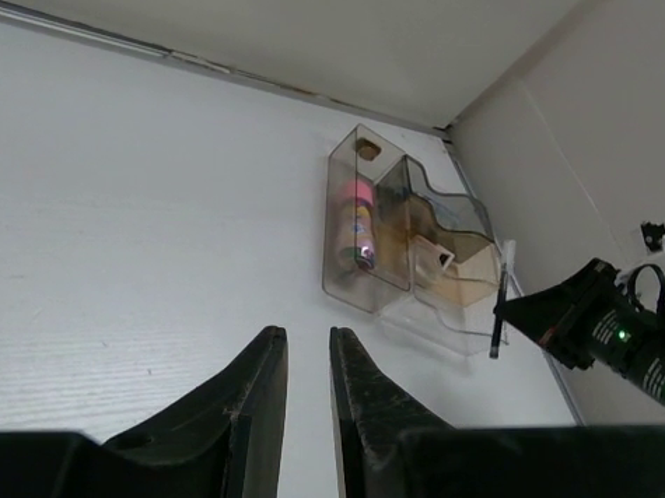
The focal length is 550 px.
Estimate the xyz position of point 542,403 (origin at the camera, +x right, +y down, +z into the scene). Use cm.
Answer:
(29.7, 21.9, 76.3)

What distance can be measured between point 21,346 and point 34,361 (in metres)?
0.015

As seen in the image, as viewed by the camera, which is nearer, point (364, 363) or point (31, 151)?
point (364, 363)

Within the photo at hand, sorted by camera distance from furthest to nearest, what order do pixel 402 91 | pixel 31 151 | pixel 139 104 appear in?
pixel 402 91
pixel 139 104
pixel 31 151

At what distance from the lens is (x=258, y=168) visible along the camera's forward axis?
2.130 feet

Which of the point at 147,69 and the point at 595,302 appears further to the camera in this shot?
the point at 147,69

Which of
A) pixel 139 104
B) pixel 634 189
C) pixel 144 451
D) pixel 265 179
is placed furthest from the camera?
pixel 634 189

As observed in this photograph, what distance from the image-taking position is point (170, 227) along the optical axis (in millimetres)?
526

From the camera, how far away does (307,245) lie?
0.632m

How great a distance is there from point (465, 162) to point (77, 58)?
0.695 meters

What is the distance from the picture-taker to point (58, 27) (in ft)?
1.877

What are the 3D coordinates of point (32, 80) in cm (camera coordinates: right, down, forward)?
(-28.3, -15.9, 51.9)

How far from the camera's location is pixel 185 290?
0.500 meters

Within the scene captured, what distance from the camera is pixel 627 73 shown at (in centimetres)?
82.5

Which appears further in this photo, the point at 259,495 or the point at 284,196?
the point at 284,196

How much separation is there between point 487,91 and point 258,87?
1.542 feet

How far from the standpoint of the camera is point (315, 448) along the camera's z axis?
496 mm

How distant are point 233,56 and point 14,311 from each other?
45.0cm

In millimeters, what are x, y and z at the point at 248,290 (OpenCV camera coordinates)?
(-84, 41, 544)

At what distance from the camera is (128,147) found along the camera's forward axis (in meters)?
0.547

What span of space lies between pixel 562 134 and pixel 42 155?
76.2cm

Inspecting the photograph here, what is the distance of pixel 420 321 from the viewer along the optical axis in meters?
0.686

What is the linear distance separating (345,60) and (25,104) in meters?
0.444
